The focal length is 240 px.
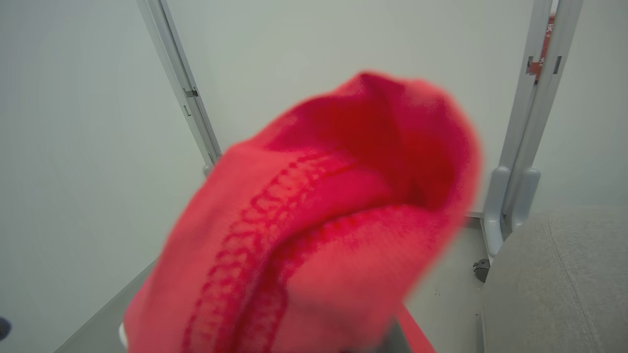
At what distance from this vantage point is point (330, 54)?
63.8 cm

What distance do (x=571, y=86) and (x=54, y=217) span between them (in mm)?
1155

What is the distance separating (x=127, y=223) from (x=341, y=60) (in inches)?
29.06

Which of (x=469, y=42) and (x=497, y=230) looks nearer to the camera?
(x=469, y=42)

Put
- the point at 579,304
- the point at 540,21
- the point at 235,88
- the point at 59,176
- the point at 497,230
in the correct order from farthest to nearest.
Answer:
the point at 235,88 > the point at 497,230 > the point at 59,176 > the point at 540,21 > the point at 579,304

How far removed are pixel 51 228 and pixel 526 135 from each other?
3.651ft

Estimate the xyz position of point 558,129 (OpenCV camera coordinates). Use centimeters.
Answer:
(55.5, -10.7, 52.3)

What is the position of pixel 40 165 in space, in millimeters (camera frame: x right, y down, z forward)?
(-582, -23, 489)

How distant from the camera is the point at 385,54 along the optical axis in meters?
0.590

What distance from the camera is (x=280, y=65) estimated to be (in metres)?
0.706

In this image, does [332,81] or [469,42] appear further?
[332,81]

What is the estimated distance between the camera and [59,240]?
526mm

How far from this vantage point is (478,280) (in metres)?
0.602

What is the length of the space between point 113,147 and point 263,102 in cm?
43.3

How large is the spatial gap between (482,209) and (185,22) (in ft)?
3.495

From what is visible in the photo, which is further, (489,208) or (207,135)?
(207,135)

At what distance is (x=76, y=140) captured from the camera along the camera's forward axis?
54.3 centimetres

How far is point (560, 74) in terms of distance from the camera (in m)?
0.477

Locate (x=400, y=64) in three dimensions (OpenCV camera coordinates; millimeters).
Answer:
(215, -276, 589)

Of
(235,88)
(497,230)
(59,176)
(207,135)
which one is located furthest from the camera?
(207,135)

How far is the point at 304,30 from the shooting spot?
630mm

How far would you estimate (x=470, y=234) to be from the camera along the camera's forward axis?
0.723m

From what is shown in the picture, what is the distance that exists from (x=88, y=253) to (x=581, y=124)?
1.190 m
